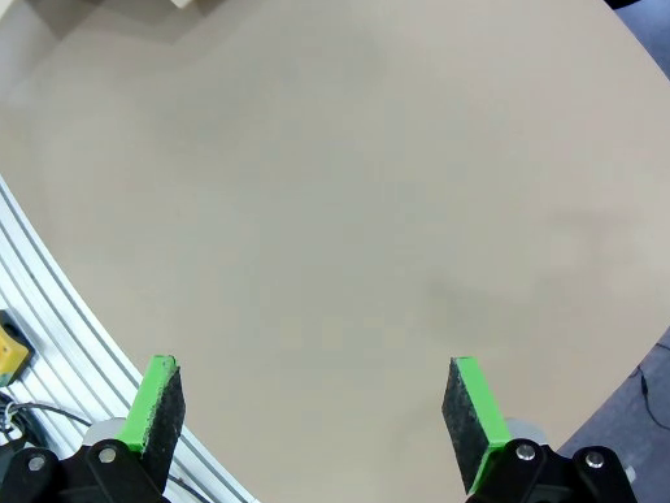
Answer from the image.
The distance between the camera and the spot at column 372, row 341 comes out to 390 millimeters.
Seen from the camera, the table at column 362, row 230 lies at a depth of 391 millimeters.
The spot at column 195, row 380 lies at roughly 390 millimeters from the camera.
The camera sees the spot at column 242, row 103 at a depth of 392 millimeters.
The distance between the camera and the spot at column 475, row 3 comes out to 394 millimeters.
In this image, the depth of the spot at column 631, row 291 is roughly 391 millimeters.
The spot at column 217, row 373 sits 390 millimeters from the camera.
